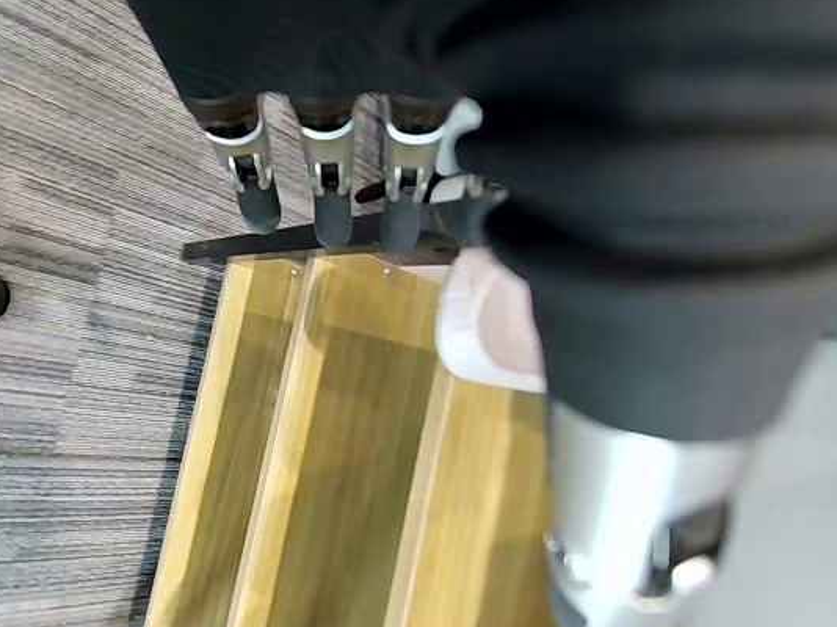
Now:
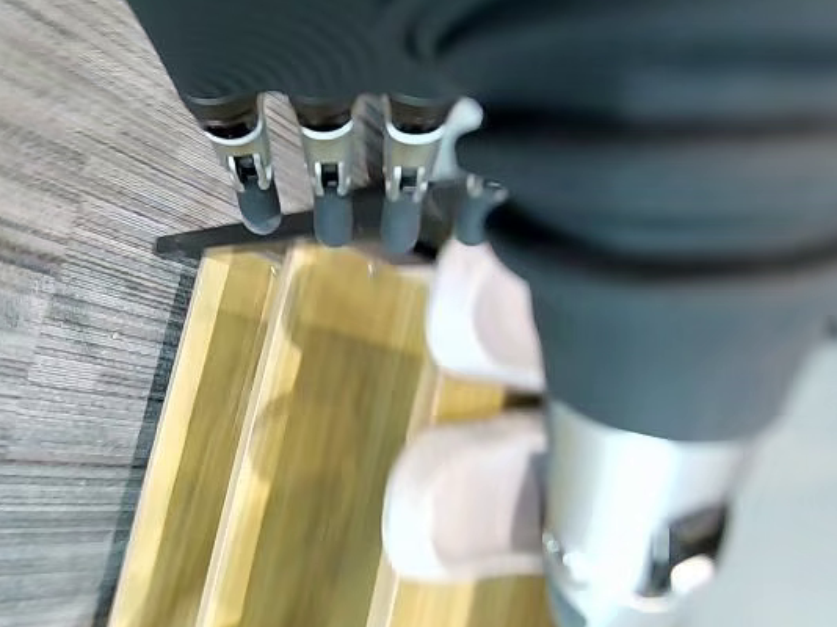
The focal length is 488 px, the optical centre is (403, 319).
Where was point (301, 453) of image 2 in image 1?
[325, 447]
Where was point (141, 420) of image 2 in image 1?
[175, 416]
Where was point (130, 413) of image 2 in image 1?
[165, 409]
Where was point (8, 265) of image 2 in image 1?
[51, 276]
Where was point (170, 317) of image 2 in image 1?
[198, 319]
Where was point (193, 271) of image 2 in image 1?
[219, 275]
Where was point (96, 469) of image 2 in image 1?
[135, 462]
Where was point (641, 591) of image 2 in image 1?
on the gripper
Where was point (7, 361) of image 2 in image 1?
[52, 363]
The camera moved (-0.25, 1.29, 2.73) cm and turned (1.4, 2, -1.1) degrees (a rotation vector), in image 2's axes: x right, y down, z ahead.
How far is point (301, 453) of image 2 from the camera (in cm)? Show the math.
In image 1: (325, 447)
Lens distortion: small
Corrected for the turn = (325, 447) rotated by (-1.4, -2, 1.1) degrees = (304, 459)
Shift in y = 459 − 453 = 6 px, too small to triangulate
Depth by eye ≈ 43.2 cm
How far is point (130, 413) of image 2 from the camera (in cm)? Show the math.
In image 1: (165, 409)
Lens distortion: small
Corrected for the turn = (165, 409) rotated by (-1.4, -2, 1.1) degrees = (140, 418)
Shift in x = 140 − 130 = 10 px
Pixels from centre = 140 − 403 = -263 px
Depth = (focal length × move right − pixels from centre × move ahead) / shift = (488 × (-0.25) − (-263) × 2.73) / 10 = (-122 − (-717.99)) / 10 = 595.99 / 10 = 59.6 cm
